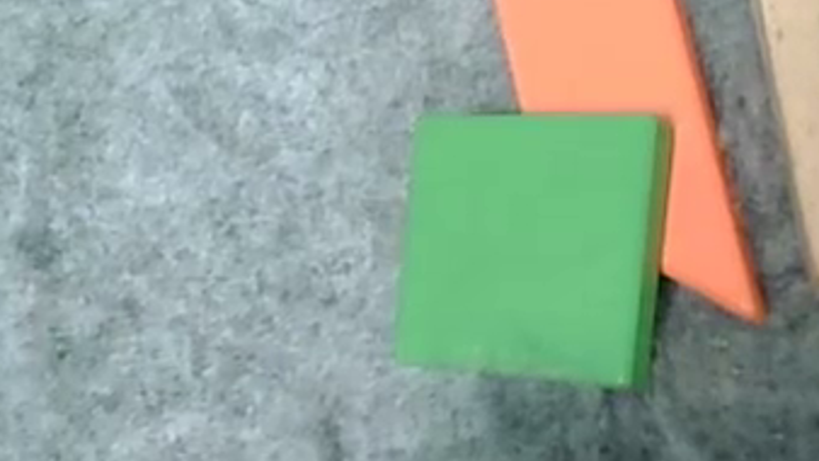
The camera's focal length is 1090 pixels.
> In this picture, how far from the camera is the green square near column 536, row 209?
approximately 5.7 in
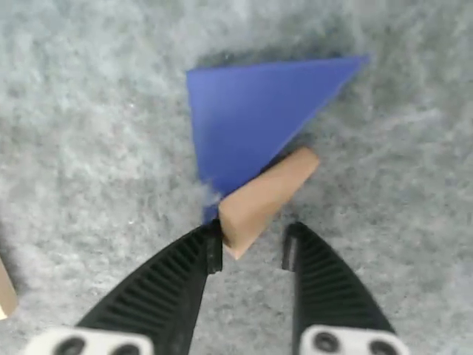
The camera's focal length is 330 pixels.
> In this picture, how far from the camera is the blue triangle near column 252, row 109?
approximately 3.7 in
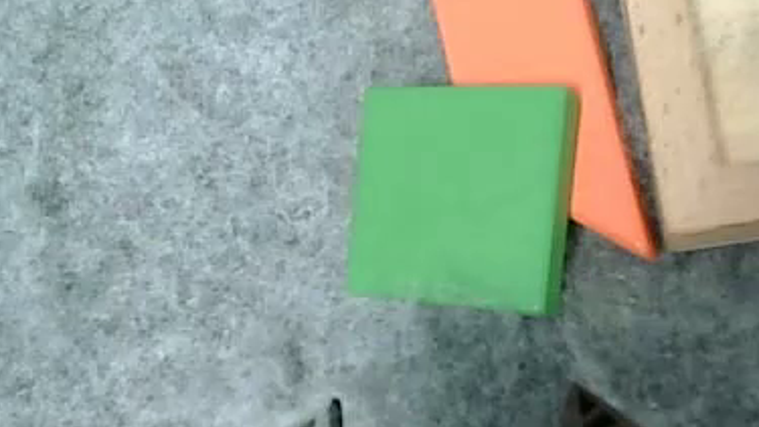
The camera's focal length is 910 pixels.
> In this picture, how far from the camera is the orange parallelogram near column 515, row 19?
approximately 6.1 in
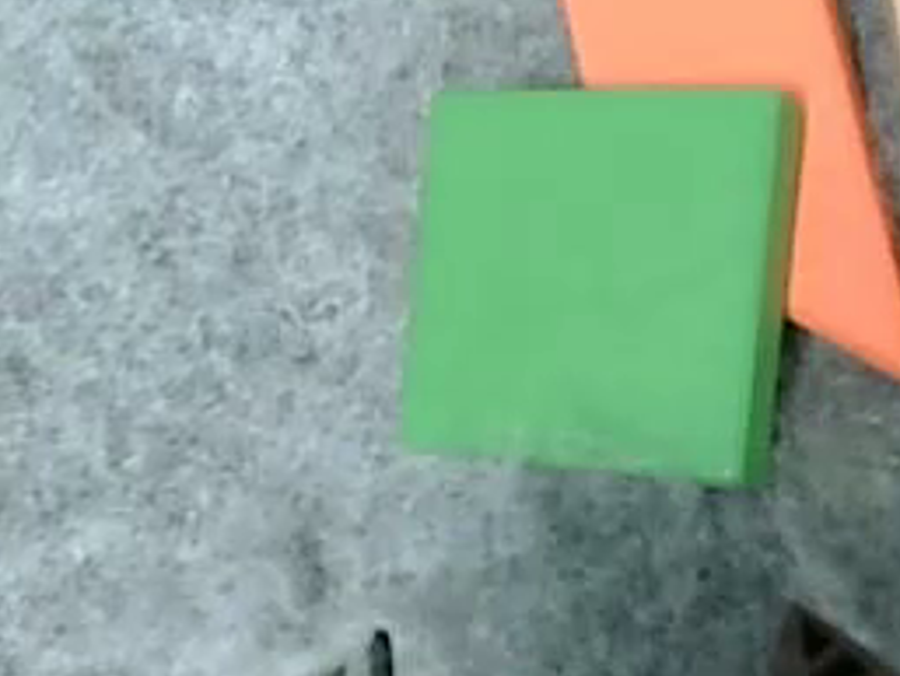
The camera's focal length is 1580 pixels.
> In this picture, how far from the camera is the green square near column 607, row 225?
approximately 5.7 in
